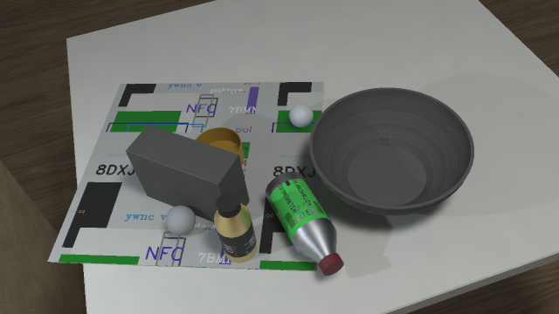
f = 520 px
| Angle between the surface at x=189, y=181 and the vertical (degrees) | 0 |
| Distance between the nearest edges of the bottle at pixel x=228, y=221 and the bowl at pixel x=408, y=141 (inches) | 4.2 |
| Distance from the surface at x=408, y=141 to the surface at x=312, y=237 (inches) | 9.8 |
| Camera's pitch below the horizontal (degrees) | 50 |
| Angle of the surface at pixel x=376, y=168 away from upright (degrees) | 90 |
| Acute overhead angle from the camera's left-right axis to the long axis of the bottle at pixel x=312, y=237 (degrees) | 65 |
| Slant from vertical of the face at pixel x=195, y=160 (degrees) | 90 |
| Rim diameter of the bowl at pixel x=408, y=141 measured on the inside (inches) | 8.5 |
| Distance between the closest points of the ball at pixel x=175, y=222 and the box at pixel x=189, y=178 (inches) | 0.2 |
